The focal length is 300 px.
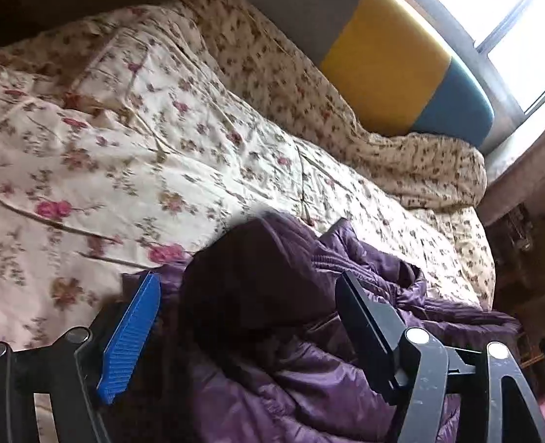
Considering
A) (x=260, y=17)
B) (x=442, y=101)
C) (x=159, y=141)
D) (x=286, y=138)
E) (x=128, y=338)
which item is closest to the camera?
(x=128, y=338)

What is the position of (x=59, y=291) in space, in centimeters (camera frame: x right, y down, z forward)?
(-15.2, 5.4, 17.5)

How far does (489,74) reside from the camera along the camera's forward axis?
102.7cm

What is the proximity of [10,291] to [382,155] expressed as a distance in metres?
0.934

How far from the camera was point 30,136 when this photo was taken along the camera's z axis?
0.201 meters

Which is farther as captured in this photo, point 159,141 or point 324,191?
point 324,191

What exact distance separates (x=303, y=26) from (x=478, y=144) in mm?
854

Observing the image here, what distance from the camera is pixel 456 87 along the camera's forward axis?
2.742ft

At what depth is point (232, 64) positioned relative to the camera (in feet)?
2.346

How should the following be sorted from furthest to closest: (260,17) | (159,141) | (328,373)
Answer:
1. (260,17)
2. (159,141)
3. (328,373)

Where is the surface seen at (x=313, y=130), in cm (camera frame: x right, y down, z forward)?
(11.7, -25.5, 82.2)

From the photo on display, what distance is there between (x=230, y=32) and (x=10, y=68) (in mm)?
536

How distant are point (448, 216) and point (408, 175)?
0.238m

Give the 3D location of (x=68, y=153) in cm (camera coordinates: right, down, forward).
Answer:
(-17.6, -5.7, 21.4)

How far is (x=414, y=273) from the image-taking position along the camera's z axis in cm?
38.6

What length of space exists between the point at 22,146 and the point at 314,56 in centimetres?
75.0

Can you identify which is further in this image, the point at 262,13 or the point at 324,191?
the point at 262,13

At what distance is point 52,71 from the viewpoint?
0.356m

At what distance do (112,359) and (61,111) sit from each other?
0.972ft

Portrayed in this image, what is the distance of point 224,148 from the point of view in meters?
0.448

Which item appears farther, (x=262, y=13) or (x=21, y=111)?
(x=262, y=13)

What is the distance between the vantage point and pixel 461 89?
2.766ft

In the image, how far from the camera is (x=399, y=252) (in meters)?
0.601
